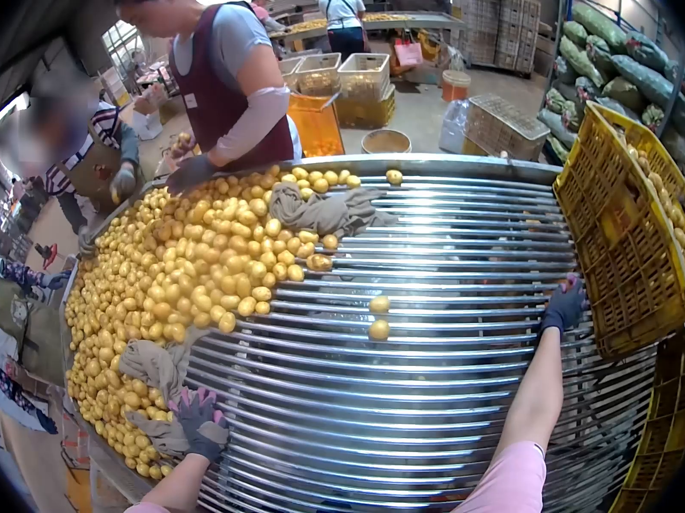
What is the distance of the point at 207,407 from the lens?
0.43 metres

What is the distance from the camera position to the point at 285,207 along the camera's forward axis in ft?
1.97

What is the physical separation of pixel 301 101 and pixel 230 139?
0.98 meters

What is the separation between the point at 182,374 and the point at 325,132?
4.512 feet

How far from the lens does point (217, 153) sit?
0.61 metres

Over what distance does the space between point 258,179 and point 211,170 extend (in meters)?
0.14

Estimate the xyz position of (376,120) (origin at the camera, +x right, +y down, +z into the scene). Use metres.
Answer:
(0.298, -1.180, 2.056)

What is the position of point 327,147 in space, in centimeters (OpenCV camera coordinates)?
(-9.2, -68.9, 157.0)

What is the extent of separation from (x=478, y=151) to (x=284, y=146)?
5.021 feet

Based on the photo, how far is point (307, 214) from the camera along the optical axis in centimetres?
58.9

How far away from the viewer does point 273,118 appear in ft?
1.89

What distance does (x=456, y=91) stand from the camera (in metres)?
2.14

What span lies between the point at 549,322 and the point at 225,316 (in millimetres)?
663

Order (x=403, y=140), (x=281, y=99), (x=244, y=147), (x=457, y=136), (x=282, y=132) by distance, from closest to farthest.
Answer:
(x=281, y=99) → (x=244, y=147) → (x=282, y=132) → (x=403, y=140) → (x=457, y=136)

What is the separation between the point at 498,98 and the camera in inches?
52.42

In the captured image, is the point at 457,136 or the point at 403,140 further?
the point at 457,136

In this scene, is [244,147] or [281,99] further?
[244,147]

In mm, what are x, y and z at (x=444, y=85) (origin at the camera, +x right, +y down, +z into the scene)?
(1098, -1813, 2227)

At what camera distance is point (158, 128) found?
267.7 centimetres

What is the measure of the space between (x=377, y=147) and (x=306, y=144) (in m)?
0.44

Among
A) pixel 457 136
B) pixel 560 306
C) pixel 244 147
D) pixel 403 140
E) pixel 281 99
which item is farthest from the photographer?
pixel 457 136

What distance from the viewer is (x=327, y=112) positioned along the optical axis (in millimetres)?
1220
